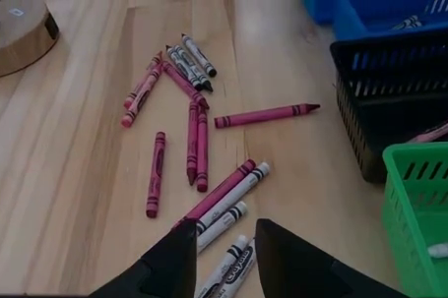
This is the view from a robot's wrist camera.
From the camera's view, the grey crayon at (188, 40) is not on which side of the pinkish crayon at (269, 114): left or right? Right
From the camera's point of view, which way should the gripper move to reach the pinkish crayon at (269, 114), right or left? Right
If the white crayon at (235, 250) were moved to exactly where the grey crayon at (188, 40) is, would it look bigger in the photo? No
